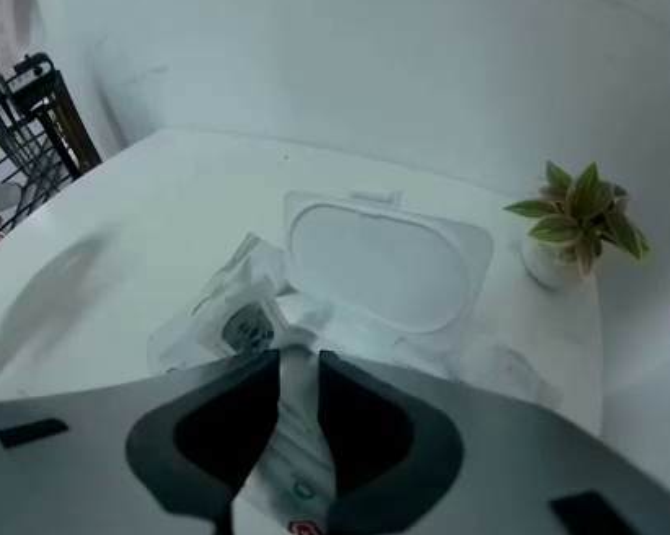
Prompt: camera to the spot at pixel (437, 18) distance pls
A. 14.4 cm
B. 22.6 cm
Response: A

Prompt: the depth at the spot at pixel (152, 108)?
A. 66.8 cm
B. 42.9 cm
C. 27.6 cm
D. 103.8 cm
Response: B

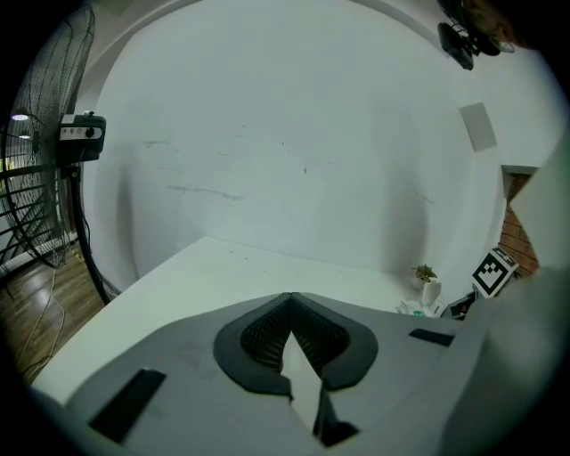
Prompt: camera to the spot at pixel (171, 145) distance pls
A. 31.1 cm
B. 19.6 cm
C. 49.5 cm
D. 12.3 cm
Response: A

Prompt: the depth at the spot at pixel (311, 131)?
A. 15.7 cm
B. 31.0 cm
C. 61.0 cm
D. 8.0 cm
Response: B

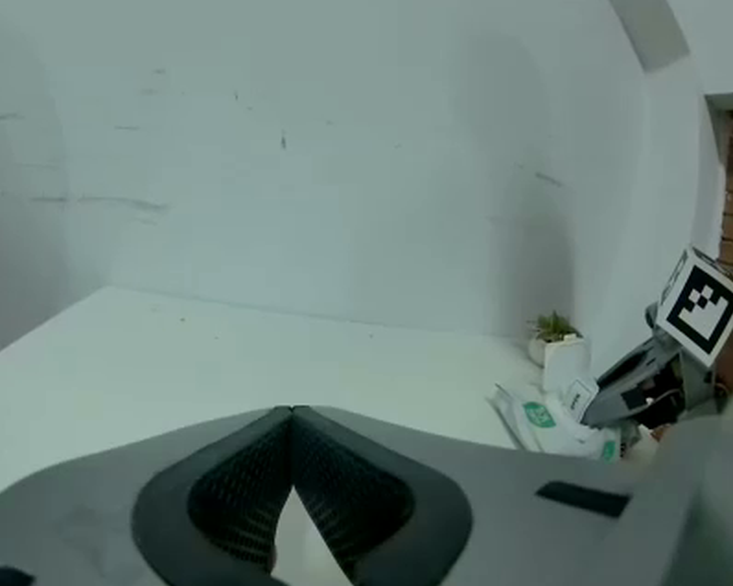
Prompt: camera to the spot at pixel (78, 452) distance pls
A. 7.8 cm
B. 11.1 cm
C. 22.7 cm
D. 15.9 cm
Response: B

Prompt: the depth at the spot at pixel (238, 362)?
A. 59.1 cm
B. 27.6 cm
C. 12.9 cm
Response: B

